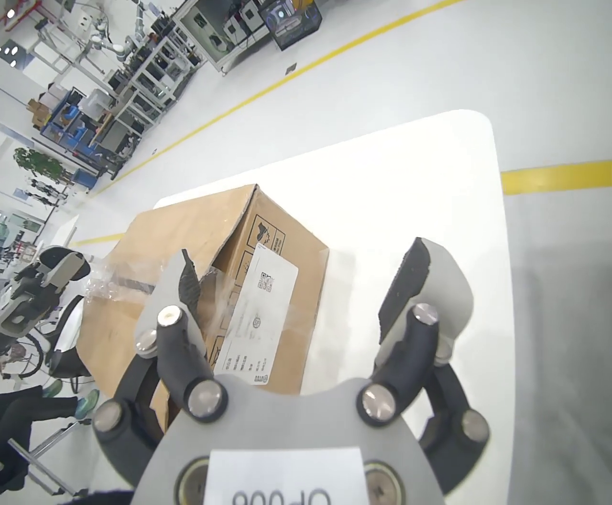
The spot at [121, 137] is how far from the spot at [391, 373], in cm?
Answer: about 600.1 cm
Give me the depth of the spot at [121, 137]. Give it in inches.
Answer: about 173.4 in
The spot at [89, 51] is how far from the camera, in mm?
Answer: about 4185 mm
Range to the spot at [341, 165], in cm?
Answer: about 39.6 cm
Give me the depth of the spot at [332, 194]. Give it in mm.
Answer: about 382 mm
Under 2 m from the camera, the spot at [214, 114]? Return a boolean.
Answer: false
